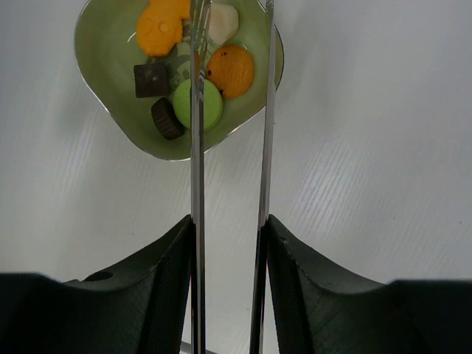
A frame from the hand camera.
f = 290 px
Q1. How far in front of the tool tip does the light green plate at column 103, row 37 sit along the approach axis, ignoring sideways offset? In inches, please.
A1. 6.4 in

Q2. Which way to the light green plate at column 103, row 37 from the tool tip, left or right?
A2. left

